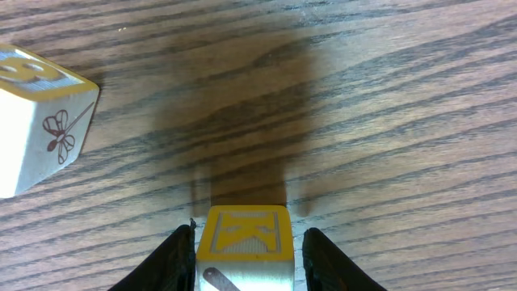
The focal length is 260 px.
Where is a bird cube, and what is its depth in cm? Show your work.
Location: (245, 255)
Edges: (199, 248), (292, 248)
Size in the image = 292 - 199 = 93 px
True size ~ 2.9 cm
Depth = focal length * true size / size in the image = 260 * 2.9 / 93 = 8.1 cm
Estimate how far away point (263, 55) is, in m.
0.086
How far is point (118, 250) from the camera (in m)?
0.113
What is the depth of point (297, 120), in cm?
9.3
